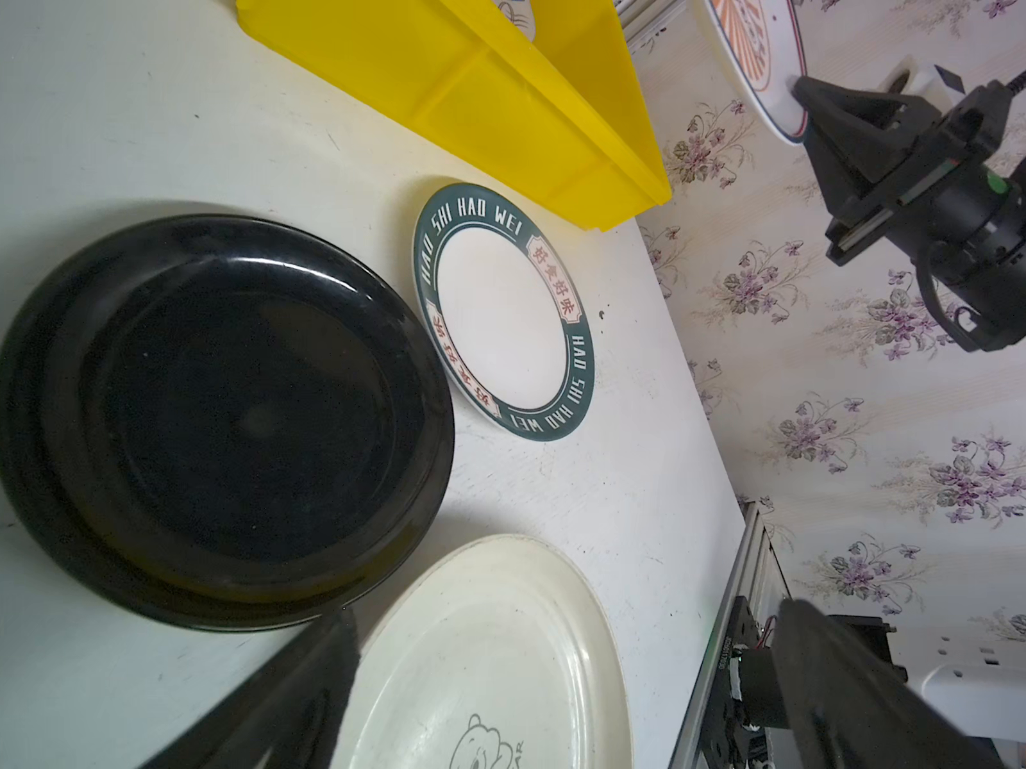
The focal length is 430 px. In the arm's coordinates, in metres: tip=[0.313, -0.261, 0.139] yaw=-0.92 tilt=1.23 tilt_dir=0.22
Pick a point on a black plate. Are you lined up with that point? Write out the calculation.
Black plate: at (221, 418)
Going straight down, the gripper lands at: (300, 650)
Offset right in the picture: about -0.053 m
Offset up in the picture: about 0.067 m
Picture right, in the arm's axes = (cos(yaw), sin(yaw)) = (cos(-0.92), sin(-0.92)) = (0.606, -0.796)
Picture up, in the arm's axes = (-sin(yaw), cos(yaw)) = (0.796, 0.606)
Move = offset right * picture right + offset up * picture up = -0.053 * (0.606, -0.796) + 0.067 * (0.796, 0.606) = (0.021, 0.083) m
Target = tip + move = (0.313, -0.261) + (0.021, 0.083) = (0.334, -0.178) m
Length of the move = sqrt(0.021^2 + 0.083^2) = 0.086 m
Lined up (within 0.02 m)? 0.086 >= 0.02, so no
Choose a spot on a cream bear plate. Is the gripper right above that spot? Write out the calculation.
Cream bear plate: at (490, 684)
Going straight down, the gripper lands at: (300, 650)
Offset right in the picture: about 0.097 m
Offset up in the picture: about -0.013 m
Picture right, in the arm's axes = (cos(yaw), sin(yaw)) = (cos(-0.92), sin(-0.92)) = (0.606, -0.796)
Picture up, in the arm's axes = (-sin(yaw), cos(yaw)) = (0.796, 0.606)
Move = offset right * picture right + offset up * picture up = 0.097 * (0.606, -0.796) + (-0.013) * (0.796, 0.606) = (0.048, -0.085) m
Target = tip + move = (0.313, -0.261) + (0.048, -0.085) = (0.361, -0.346) m
Length of the move = sqrt(0.048^2 + (-0.085)^2) = 0.098 m
Lined up (within 0.02 m)? 0.098 >= 0.02, so no
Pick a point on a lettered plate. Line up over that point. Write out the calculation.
Lettered plate: at (508, 327)
Going straight down, the gripper lands at: (300, 650)
Offset right in the picture: about 0.082 m
Offset up in the picture: about 0.192 m
Picture right, in the arm's axes = (cos(yaw), sin(yaw)) = (cos(-0.92), sin(-0.92)) = (0.606, -0.796)
Picture up, in the arm's axes = (-sin(yaw), cos(yaw)) = (0.796, 0.606)
Move = offset right * picture right + offset up * picture up = 0.082 * (0.606, -0.796) + 0.192 * (0.796, 0.606) = (0.203, 0.051) m
Target = tip + move = (0.313, -0.261) + (0.203, 0.051) = (0.516, -0.210) m
Length of the move = sqrt(0.203^2 + 0.051^2) = 0.209 m
Lined up before the move (within 0.02 m)? 0.209 >= 0.02, so no
